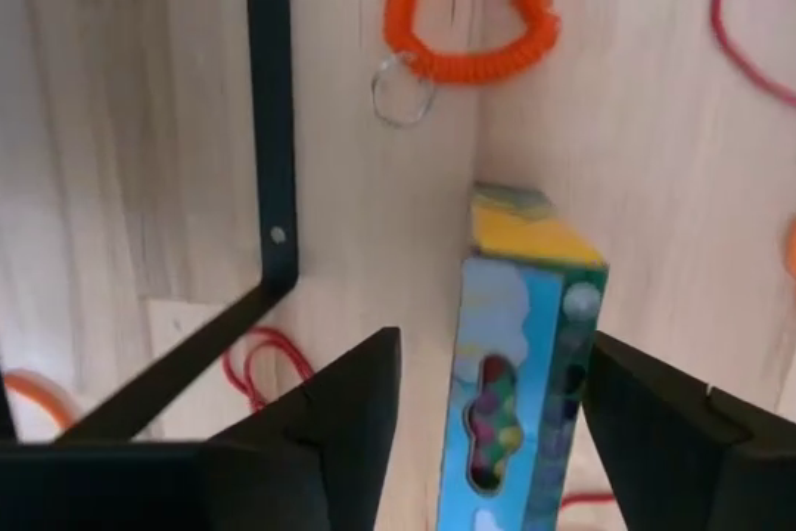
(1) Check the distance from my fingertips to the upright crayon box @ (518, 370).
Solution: 1.9 centimeters
